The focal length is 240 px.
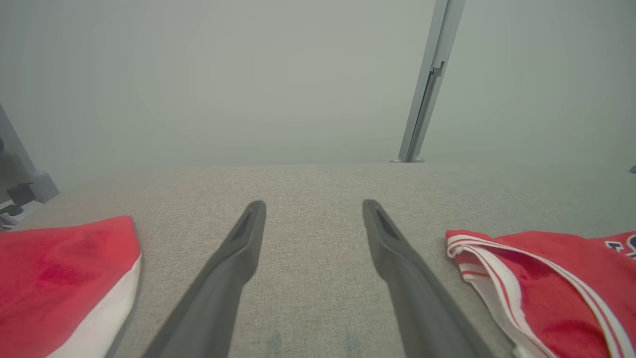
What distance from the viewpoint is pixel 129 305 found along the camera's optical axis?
0.164 m

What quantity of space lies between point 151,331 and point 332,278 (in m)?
0.130

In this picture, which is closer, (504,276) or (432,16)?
(504,276)

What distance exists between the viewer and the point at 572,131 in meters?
0.741

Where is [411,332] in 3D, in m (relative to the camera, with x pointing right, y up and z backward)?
(0.025, -0.038, -0.064)

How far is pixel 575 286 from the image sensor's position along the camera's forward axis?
0.521ft

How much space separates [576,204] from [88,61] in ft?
2.885

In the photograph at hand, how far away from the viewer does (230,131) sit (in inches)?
23.65

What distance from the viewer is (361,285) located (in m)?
0.193

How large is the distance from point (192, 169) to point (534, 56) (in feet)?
2.826

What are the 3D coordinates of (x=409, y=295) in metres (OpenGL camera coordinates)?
(0.026, -0.029, -0.067)

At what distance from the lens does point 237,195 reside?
29.6 cm

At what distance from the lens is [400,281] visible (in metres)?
0.072

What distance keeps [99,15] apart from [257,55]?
301 millimetres

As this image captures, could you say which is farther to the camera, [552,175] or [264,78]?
[264,78]

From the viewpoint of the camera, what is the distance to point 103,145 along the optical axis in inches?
22.31

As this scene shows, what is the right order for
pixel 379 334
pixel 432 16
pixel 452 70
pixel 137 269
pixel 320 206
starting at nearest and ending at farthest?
pixel 379 334 < pixel 137 269 < pixel 320 206 < pixel 432 16 < pixel 452 70

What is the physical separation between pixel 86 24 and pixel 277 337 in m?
0.653

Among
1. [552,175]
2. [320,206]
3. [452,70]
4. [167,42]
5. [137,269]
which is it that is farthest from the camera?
[452,70]

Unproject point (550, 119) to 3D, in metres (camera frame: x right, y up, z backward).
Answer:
(0.716, 0.221, -0.710)

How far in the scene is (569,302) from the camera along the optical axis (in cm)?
15.5

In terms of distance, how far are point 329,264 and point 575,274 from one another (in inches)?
7.33

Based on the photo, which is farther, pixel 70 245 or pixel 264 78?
pixel 264 78
